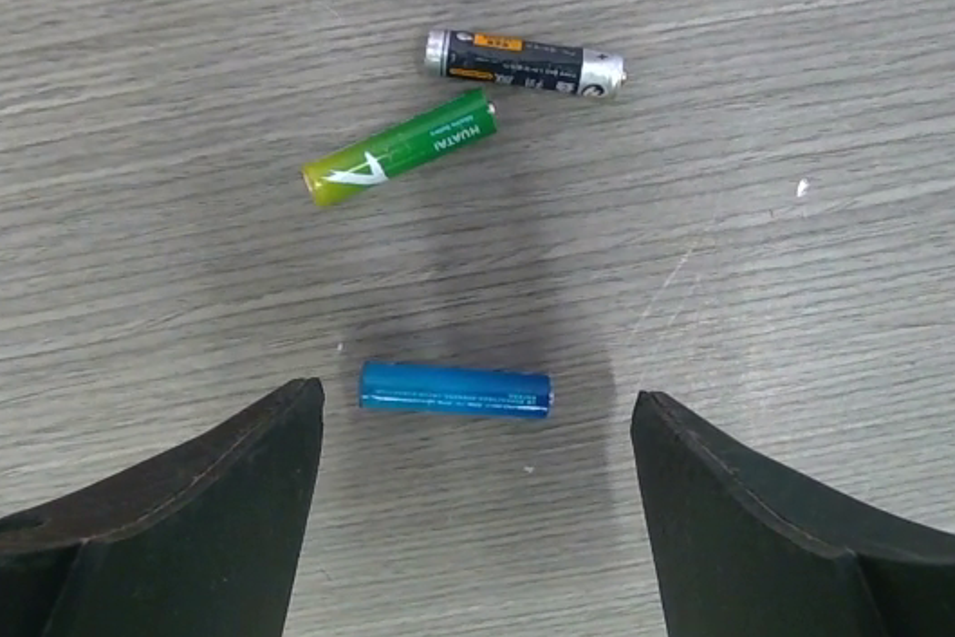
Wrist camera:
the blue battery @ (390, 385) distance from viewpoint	15.7 centimeters
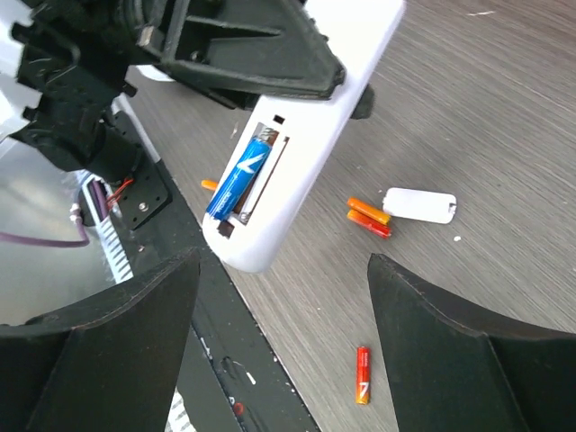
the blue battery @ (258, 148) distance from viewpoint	15.8 centimeters
